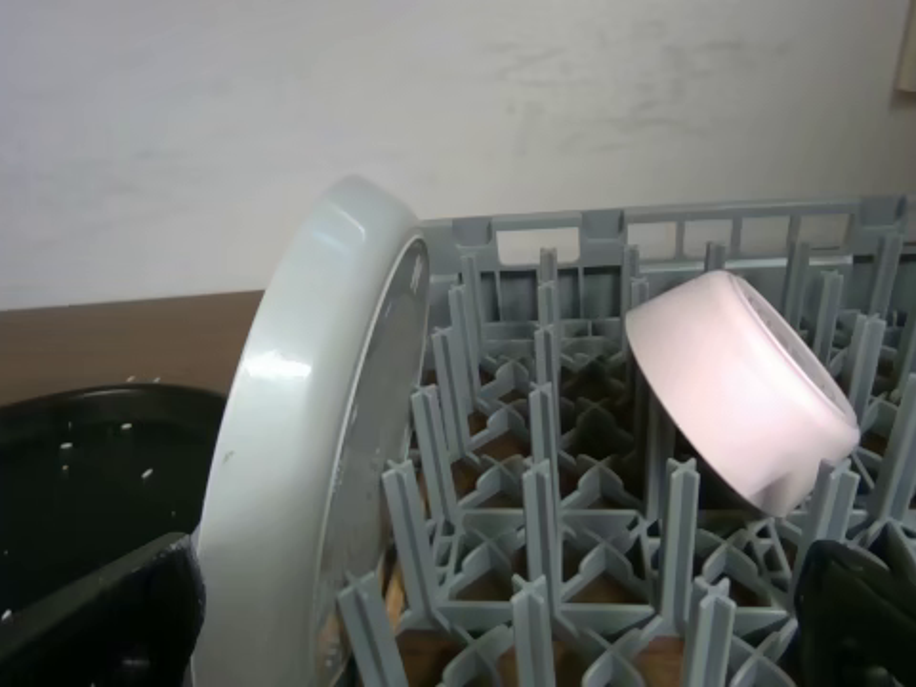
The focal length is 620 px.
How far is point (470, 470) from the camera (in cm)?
35.3
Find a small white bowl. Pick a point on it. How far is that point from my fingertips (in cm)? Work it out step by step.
Where the fingertips would meet: at (489, 568), depth ≈ 9.5 cm
Small white bowl: at (752, 399), depth ≈ 25.5 cm
Forward = object depth - fingertip depth = 25.5 - 9.5 = 16.0 cm
Right of the fingertips ≈ 10.8 cm
Down from the fingertips ≈ -1.1 cm
Straight-line distance = √(forward² + right² + down²) = √(16.0² + 10.8² + (-1.1)²) = 19.3 cm
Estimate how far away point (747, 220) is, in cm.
47.9
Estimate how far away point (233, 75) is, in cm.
55.6
